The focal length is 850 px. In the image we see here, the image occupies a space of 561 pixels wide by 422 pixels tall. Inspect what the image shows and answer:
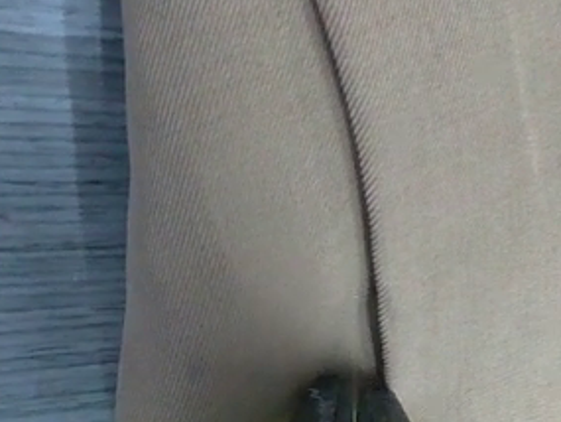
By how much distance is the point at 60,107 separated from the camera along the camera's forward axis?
0.129 meters

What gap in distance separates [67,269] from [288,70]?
0.156ft

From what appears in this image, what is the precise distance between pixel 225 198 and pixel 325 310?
28mm

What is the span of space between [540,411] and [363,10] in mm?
99

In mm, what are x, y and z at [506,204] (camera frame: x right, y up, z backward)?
(43, 1, -158)

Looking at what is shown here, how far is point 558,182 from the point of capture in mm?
162

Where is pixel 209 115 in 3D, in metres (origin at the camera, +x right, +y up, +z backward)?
(-0.010, 0.015, -0.131)

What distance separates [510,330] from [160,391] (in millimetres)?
71

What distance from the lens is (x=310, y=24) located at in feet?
0.437

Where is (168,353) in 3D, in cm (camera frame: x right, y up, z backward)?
(-1.8, -2.3, -14.3)

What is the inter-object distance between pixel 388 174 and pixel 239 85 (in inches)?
1.23

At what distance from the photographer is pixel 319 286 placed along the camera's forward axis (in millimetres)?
145

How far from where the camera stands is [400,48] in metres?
0.140

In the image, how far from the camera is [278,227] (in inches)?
5.50

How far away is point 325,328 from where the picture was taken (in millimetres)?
147

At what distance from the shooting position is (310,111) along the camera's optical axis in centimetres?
13.7

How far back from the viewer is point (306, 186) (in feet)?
0.459

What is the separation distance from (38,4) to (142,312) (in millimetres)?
50
